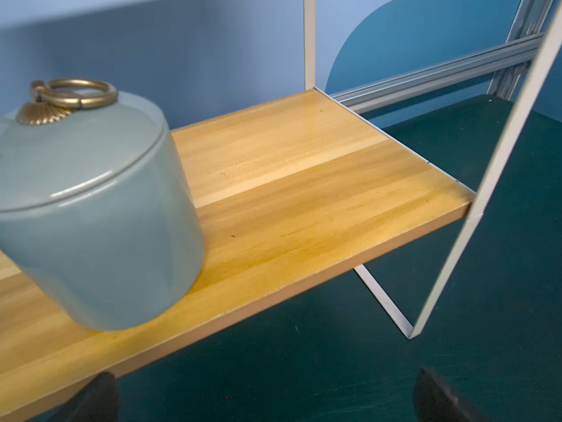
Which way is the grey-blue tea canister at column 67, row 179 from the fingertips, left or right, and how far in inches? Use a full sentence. Relative to the jaws, the side-to-side position of the grey-blue tea canister is 2.4 in to the left.
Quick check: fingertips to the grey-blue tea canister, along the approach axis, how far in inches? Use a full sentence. Moving straight along its axis, the tool tip reaches the level of the grey-blue tea canister after 0.9 in.
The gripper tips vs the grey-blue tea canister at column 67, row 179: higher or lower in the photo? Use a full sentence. In the photo, the gripper tips appear lower than the grey-blue tea canister at column 67, row 179.
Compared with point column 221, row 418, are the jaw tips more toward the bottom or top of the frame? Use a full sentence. The jaw tips are nearer the top of the frame than point column 221, row 418.
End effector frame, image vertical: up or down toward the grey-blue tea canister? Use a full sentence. Going by the hand-eye camera, the hand must shift toward the grey-blue tea canister up.
